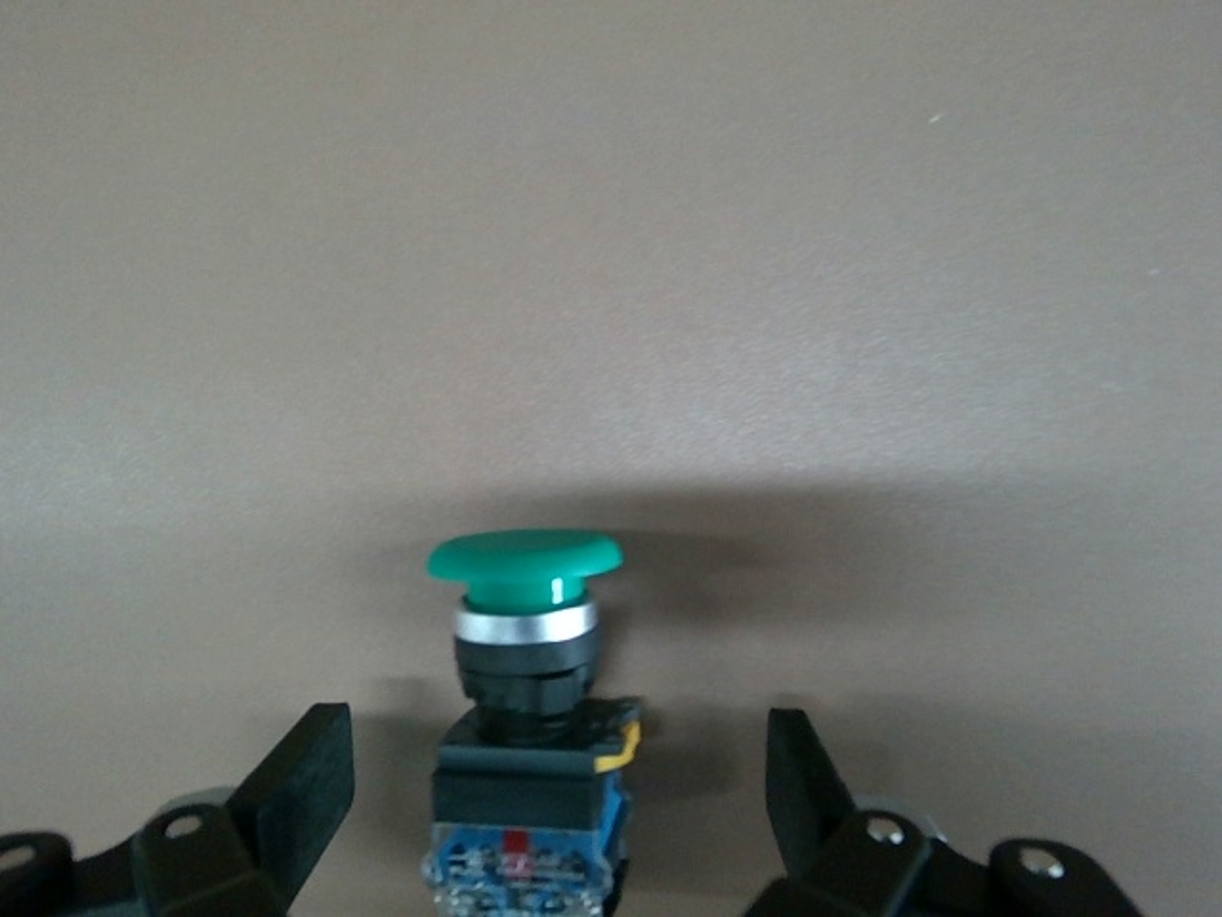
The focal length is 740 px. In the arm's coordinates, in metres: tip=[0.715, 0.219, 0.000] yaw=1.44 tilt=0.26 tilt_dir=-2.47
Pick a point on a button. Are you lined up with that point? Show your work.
Button: at (529, 658)
Going straight down, the gripper lands at: (567, 730)
Error right in the picture ~ -0.001 m
Error up in the picture ~ 0.021 m
Picture right, in the arm's axes = (cos(yaw), sin(yaw)) = (cos(1.44), sin(1.44)) = (0.130, 0.991)
Picture up, in the arm's axes = (-sin(yaw), cos(yaw)) = (-0.991, 0.130)
Move = error right * picture right + error up * picture up = -0.001 * (0.130, 0.991) + 0.021 * (-0.991, 0.130) = (-0.021, 0.002) m
Goal = tip + move = (0.715, 0.219) + (-0.021, 0.002) = (0.694, 0.221) m
Distance to move = sqrt((-0.021)**2 + 0.002**2) = 0.021 m
Lined up (within 0.02 m)? 0.021 >= 0.02, so no
